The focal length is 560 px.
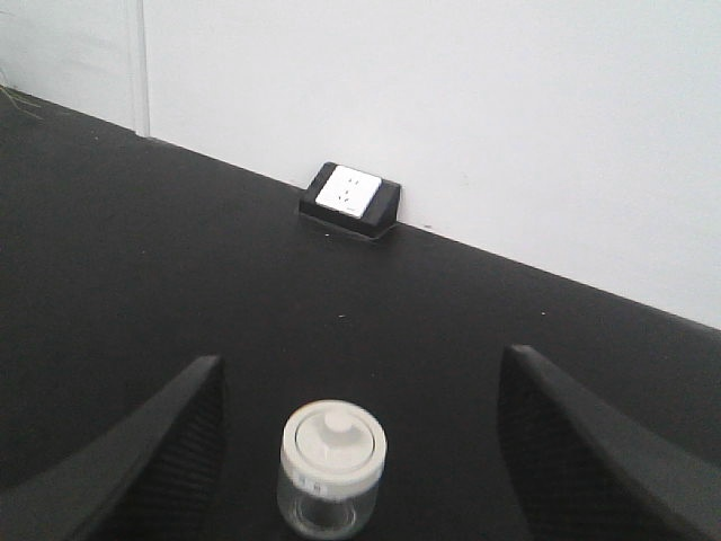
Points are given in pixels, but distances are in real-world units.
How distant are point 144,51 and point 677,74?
914 mm

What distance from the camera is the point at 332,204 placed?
912mm

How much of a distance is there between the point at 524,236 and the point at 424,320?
0.848 feet

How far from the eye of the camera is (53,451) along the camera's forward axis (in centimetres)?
48.0

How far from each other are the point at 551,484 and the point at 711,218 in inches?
30.66

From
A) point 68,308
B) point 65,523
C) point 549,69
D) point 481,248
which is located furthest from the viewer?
point 481,248

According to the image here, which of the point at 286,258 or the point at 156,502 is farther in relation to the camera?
the point at 286,258

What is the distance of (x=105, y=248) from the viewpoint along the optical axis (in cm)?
77.4

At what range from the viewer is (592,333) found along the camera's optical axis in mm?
742

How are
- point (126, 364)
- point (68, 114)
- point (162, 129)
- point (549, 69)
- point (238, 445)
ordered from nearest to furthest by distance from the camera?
point (238, 445)
point (126, 364)
point (549, 69)
point (162, 129)
point (68, 114)

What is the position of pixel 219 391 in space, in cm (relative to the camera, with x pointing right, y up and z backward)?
(-2.9, -2.9, -11.4)

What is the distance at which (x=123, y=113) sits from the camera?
1182mm

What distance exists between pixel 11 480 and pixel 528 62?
0.75 metres

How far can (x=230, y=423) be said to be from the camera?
531 millimetres

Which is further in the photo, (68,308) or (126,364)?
(68,308)

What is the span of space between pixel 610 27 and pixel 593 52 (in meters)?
0.03

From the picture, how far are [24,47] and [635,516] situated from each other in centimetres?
148.4

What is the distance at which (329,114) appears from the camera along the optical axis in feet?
3.11

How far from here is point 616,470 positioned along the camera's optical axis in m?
0.08

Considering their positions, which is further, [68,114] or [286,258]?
[68,114]

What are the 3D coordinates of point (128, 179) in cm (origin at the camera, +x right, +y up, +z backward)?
(-40.2, 12.4, -97.2)

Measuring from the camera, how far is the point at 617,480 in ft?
0.25

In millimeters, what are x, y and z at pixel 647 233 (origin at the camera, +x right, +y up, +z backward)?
(401, 24, -785)
